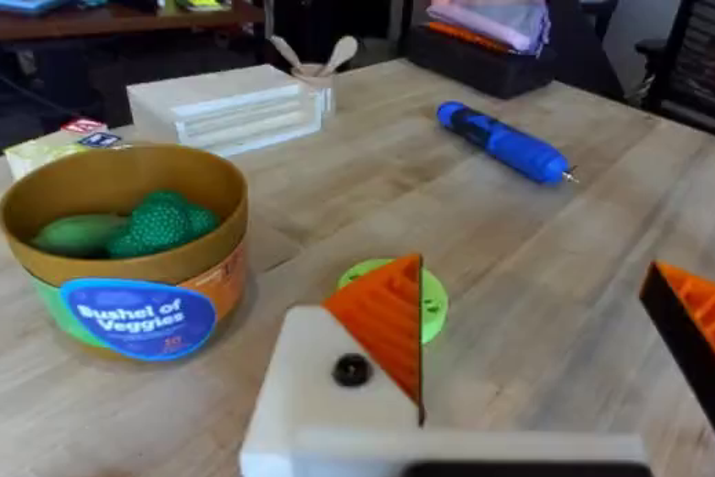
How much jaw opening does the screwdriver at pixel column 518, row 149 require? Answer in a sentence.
It measures about 4.2 centimetres.
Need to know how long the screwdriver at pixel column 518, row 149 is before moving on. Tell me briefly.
About 21.0 centimetres, I think.
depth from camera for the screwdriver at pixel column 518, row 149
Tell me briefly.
About 61.2 centimetres.
